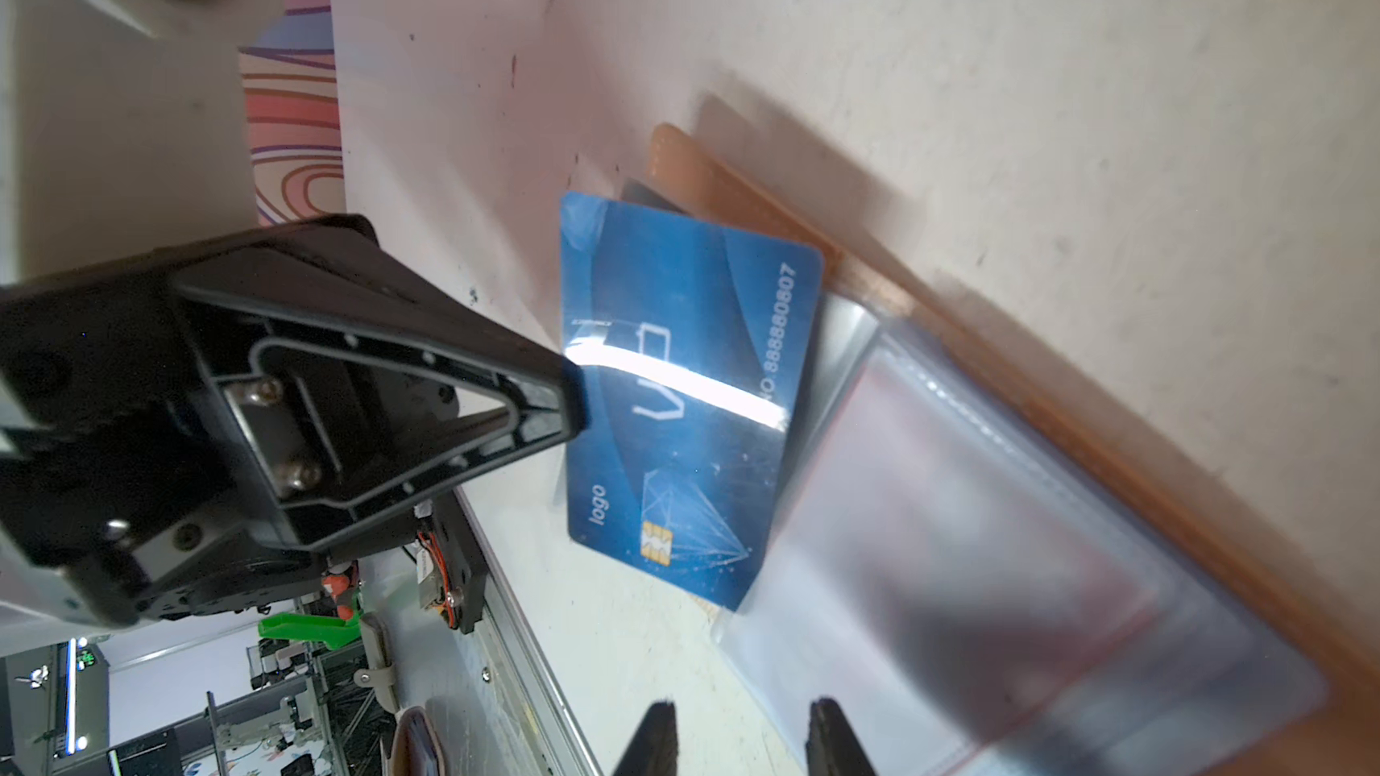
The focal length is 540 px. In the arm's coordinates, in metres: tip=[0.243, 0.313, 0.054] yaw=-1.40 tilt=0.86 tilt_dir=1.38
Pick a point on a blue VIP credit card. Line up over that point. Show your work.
Blue VIP credit card: pixel (685, 408)
Going straight down, the gripper lands at: (842, 654)
Gap right in the picture ≈ -0.032 m
Gap up in the picture ≈ 0.047 m
Picture right, in the arm's axes = (cos(yaw), sin(yaw)) = (cos(-1.40), sin(-1.40)) = (0.170, -0.985)
Picture up, in the arm's axes = (-sin(yaw), cos(yaw)) = (0.985, 0.170)
Move = gap right · picture right + gap up · picture up = -0.032 · (0.170, -0.985) + 0.047 · (0.985, 0.170) = (0.041, 0.040) m
New position = tip + move = (0.243, 0.313) + (0.041, 0.040) = (0.284, 0.353) m
Distance to move = √(0.041² + 0.040²) = 0.057 m
Lined up before the move (within 0.02 m)? 0.057 ≥ 0.02, so no
